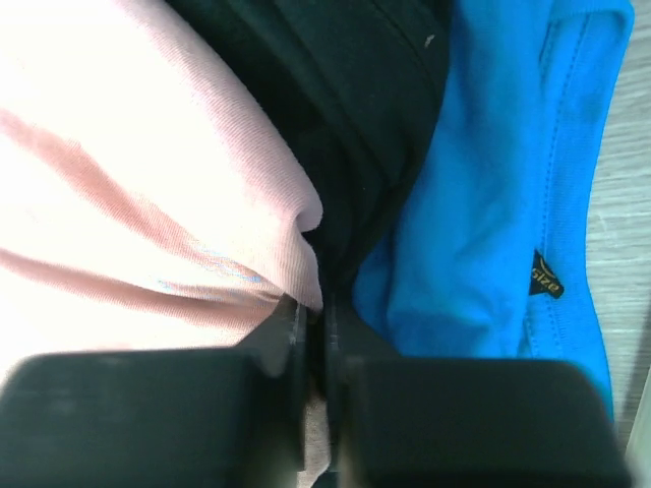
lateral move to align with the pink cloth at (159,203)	Left: 4.9 centimetres.
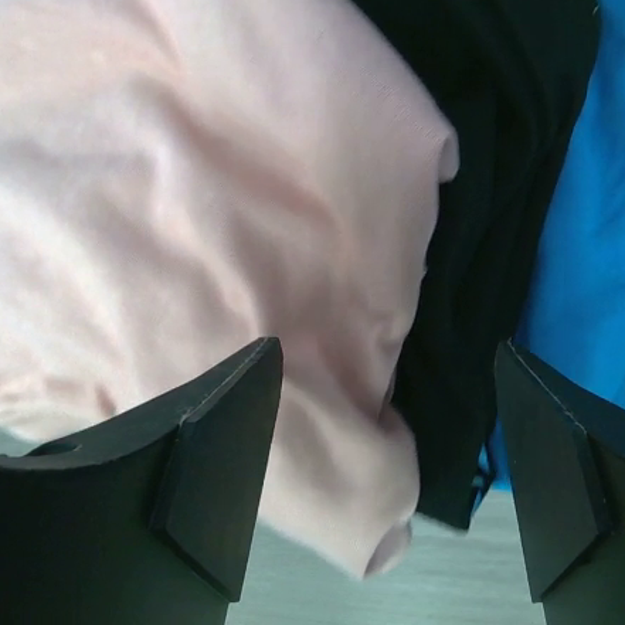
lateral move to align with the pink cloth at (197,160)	Left: 5.4 centimetres.
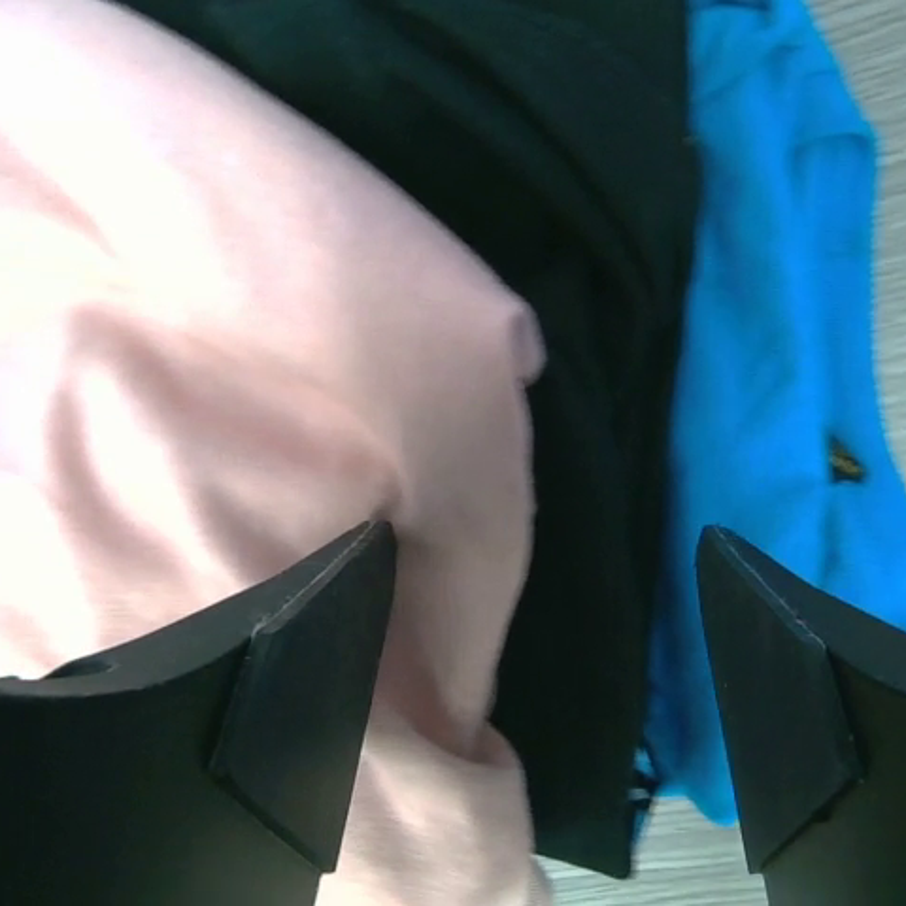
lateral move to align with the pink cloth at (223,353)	Left: 6.3 centimetres.
